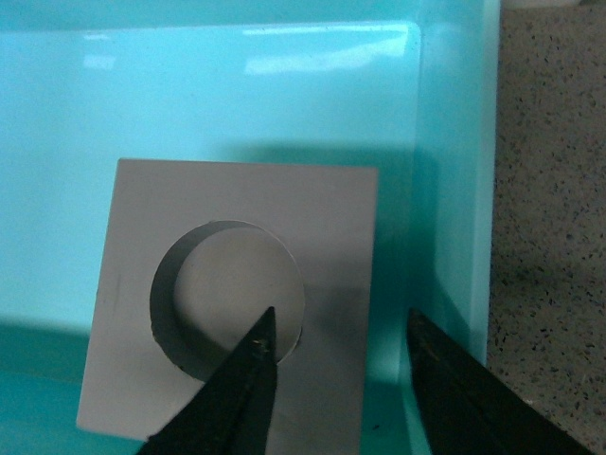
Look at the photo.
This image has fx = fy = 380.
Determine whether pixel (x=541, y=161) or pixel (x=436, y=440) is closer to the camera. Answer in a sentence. Pixel (x=436, y=440) sits closer.
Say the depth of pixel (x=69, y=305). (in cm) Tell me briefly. About 21.8 cm.
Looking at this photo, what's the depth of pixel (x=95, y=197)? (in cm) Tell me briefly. About 22.4 cm from the camera.
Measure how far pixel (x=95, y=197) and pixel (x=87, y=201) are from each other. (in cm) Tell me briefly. Approximately 0.6 cm.
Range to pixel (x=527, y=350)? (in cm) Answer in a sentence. I'd say 17.6 cm.
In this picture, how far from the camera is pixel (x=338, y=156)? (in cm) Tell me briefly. Around 19.9 cm.
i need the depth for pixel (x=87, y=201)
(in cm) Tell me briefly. About 22.5 cm.
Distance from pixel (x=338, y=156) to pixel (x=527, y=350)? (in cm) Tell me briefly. 13.1 cm or so.
